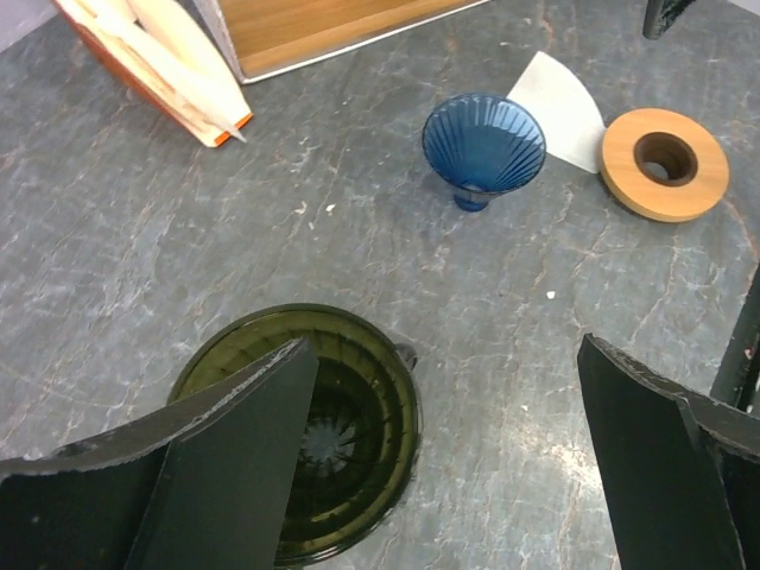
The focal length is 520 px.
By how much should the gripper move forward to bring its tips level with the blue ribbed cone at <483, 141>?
about 28 cm
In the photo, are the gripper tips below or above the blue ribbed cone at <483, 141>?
below
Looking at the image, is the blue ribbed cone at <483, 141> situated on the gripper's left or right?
right
